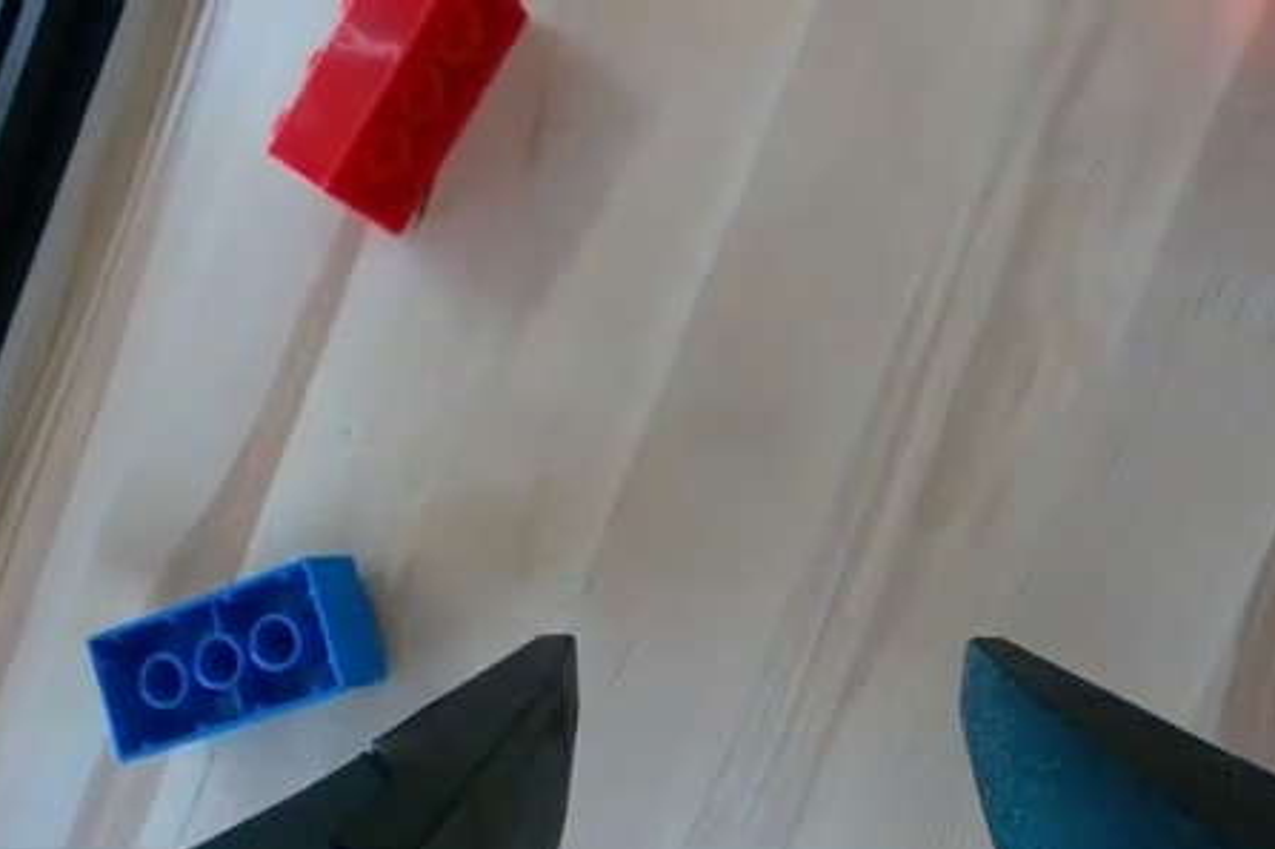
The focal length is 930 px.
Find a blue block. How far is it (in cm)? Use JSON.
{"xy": [258, 647], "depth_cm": 21.4}
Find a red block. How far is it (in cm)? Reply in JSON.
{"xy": [404, 61], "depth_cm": 20.1}
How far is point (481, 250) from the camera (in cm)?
22.1
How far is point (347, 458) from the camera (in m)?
0.226
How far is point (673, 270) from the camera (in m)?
0.211
